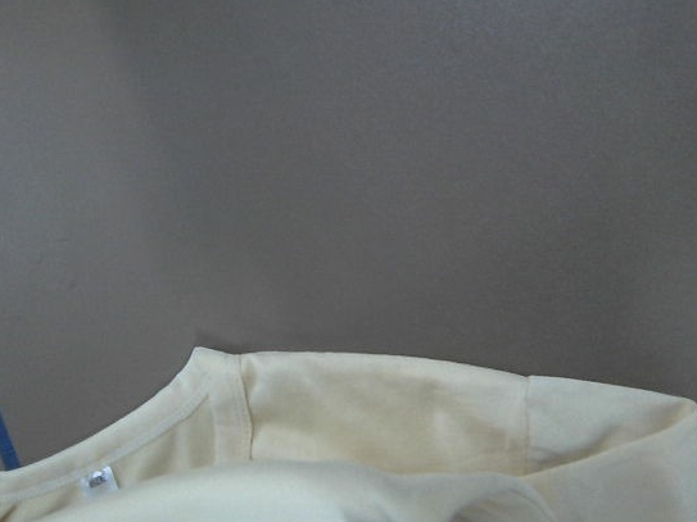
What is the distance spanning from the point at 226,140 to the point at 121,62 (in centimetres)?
6.3

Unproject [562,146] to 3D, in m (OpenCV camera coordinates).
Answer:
(0.075, -0.040, 0.207)

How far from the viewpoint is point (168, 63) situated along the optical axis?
0.252 m

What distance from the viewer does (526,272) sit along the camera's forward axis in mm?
214

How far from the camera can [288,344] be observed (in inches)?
9.67

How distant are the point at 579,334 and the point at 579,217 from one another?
0.136 feet

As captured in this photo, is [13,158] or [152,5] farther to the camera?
[13,158]

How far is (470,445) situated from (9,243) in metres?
0.232

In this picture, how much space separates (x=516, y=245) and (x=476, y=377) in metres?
0.050

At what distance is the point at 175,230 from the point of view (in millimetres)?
258

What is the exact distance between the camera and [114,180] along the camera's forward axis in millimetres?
266

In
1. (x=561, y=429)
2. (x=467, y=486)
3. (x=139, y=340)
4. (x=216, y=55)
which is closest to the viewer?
(x=467, y=486)

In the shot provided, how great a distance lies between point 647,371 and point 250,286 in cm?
15.4

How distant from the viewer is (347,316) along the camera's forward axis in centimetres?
23.7

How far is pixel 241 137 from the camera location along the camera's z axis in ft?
0.803

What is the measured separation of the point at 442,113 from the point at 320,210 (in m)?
0.060

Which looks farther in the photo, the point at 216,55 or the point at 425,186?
the point at 216,55

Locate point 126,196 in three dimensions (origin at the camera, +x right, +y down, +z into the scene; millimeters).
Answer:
(-99, -29, 265)

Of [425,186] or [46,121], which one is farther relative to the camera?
[46,121]

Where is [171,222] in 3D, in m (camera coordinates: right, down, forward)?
(-0.077, -0.017, 0.259)

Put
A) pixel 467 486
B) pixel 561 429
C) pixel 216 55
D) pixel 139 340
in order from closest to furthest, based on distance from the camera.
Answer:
1. pixel 467 486
2. pixel 561 429
3. pixel 216 55
4. pixel 139 340

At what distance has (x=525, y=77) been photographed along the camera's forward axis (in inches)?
8.23

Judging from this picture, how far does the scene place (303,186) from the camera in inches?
9.37
